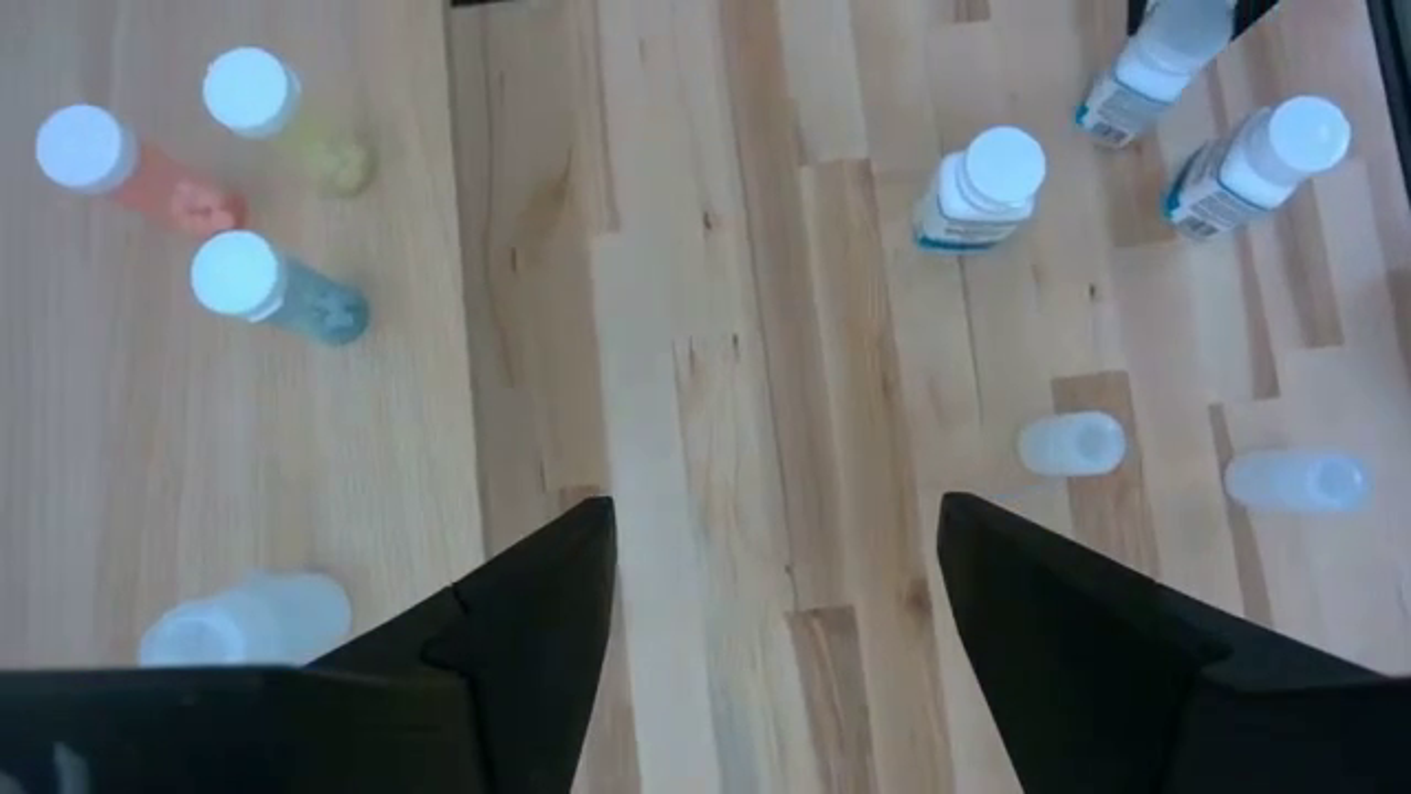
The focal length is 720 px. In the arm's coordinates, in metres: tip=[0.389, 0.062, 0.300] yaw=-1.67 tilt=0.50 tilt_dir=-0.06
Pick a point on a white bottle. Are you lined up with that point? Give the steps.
White bottle: at (977, 206)
Going straight down, the gripper lands at: (744, 516)
Gap right in the picture: about 0.117 m
Gap up in the picture: about 0.154 m
Picture right, in the arm's axes = (cos(yaw), sin(yaw)) = (cos(-1.67), sin(-1.67)) = (-0.099, -0.995)
Picture up, in the arm's axes = (-sin(yaw), cos(yaw)) = (0.995, -0.099)
Move = gap right * picture right + gap up * picture up = 0.117 * (-0.099, -0.995) + 0.154 * (0.995, -0.099) = (0.142, -0.132) m
Goal = tip + move = (0.389, 0.062) + (0.142, -0.132) = (0.531, -0.070) m
Length of the move = sqrt(0.142^2 + (-0.132)^2) = 0.194 m
Lined up (within 0.02 m)? 0.194 >= 0.02, so no
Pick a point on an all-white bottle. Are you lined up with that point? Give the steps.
All-white bottle: at (1178, 43)
Going straight down, the gripper lands at: (744, 516)
Gap right in the picture: about 0.218 m
Gap up in the picture: about 0.234 m
Picture right, in the arm's axes = (cos(yaw), sin(yaw)) = (cos(-1.67), sin(-1.67)) = (-0.099, -0.995)
Picture up, in the arm's axes = (-sin(yaw), cos(yaw)) = (0.995, -0.099)
Move = gap right * picture right + gap up * picture up = 0.218 * (-0.099, -0.995) + 0.234 * (0.995, -0.099) = (0.211, -0.240) m
Goal = tip + move = (0.389, 0.062) + (0.211, -0.240) = (0.600, -0.178) m
Length of the move = sqrt(0.211^2 + (-0.240)^2) = 0.320 m
Lined up (within 0.02 m)? 0.320 >= 0.02, so no
